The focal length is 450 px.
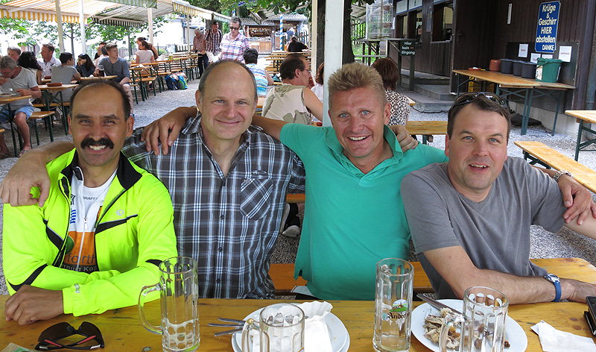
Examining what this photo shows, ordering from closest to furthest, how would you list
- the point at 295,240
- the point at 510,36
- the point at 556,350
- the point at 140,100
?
1. the point at 556,350
2. the point at 295,240
3. the point at 510,36
4. the point at 140,100

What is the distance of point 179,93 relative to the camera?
14.7 m

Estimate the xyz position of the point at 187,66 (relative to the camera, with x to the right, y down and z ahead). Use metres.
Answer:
(-4.70, -4.67, 19.05)

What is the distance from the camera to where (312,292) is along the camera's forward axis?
2199 millimetres

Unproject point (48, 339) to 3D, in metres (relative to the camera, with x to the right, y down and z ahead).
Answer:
(-0.69, 0.45, 1.23)

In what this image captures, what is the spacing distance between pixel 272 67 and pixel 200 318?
14.3 meters

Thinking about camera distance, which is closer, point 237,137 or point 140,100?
point 237,137

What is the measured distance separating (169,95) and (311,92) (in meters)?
10.9

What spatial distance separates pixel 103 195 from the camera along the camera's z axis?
183cm

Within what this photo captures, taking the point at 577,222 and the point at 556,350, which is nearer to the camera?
the point at 556,350

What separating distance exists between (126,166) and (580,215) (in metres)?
1.85

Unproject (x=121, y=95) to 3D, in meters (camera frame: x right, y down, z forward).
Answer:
(-0.76, -0.35, 1.94)

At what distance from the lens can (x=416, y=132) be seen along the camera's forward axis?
5387mm

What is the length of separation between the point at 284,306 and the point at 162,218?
0.84m

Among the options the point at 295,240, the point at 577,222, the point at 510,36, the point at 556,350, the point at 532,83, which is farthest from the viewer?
the point at 510,36

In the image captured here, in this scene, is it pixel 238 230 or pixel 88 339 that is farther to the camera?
pixel 238 230

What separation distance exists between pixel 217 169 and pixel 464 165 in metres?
1.08

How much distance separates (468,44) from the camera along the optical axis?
40.0ft

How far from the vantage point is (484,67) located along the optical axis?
40.5 ft

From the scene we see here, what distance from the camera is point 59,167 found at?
5.99 ft

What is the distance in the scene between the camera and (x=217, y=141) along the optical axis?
2.10 m

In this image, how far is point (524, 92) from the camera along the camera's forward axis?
33.8 ft

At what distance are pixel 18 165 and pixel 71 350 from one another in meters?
0.80
